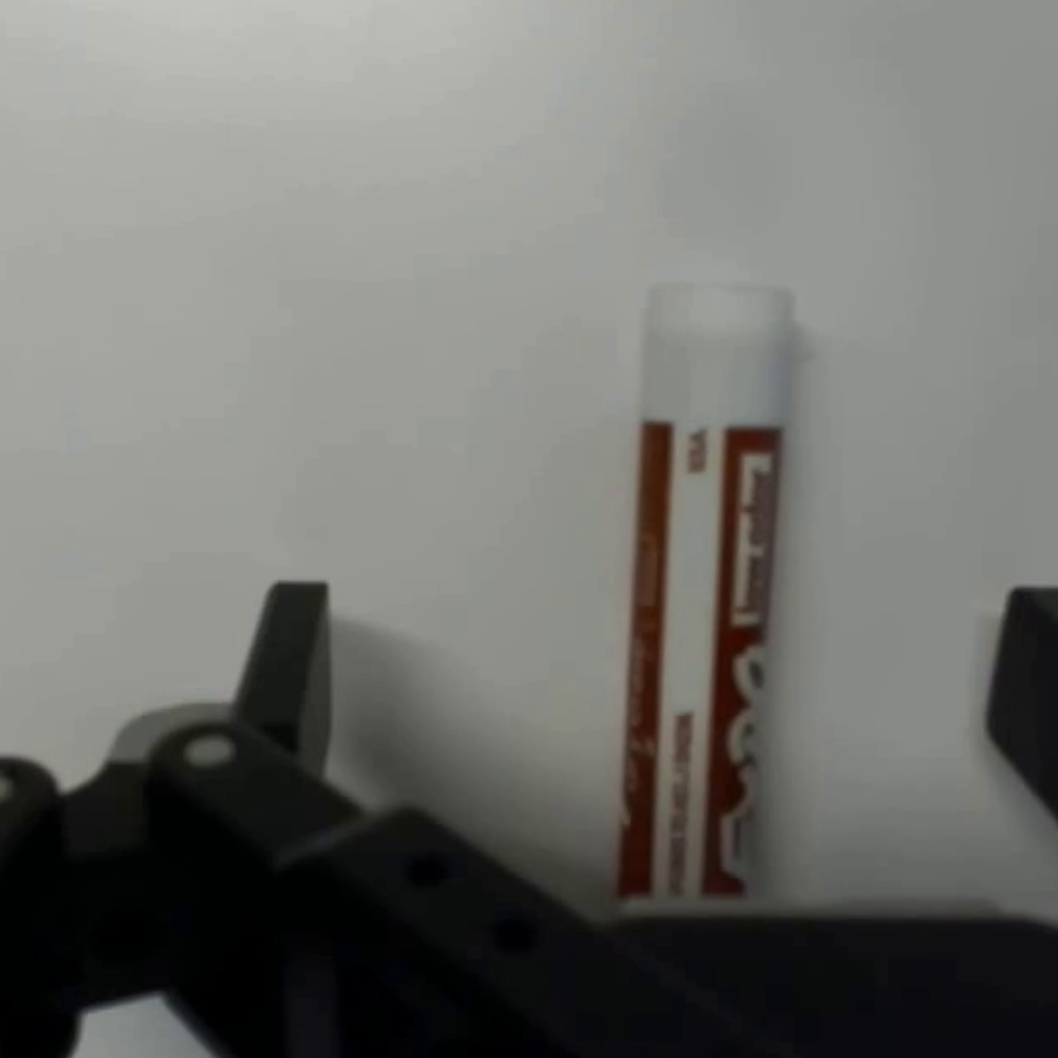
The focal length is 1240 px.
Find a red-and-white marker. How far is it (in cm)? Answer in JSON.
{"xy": [719, 326], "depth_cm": 16.0}
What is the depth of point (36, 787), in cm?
10.9
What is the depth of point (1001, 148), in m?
0.16
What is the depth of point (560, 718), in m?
0.17
